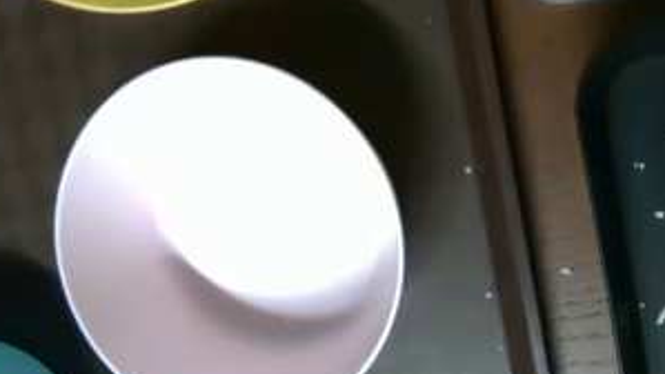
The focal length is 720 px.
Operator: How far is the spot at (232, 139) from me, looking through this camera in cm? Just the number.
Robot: 27.2
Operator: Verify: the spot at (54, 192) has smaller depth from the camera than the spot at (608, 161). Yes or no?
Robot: No
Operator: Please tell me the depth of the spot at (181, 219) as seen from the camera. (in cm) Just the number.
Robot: 28.6
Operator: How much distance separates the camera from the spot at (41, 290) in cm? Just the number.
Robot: 31.5
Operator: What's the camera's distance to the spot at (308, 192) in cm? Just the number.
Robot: 26.9
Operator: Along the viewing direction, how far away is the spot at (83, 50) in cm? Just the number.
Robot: 29.5
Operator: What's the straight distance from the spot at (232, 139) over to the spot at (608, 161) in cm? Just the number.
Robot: 13.5
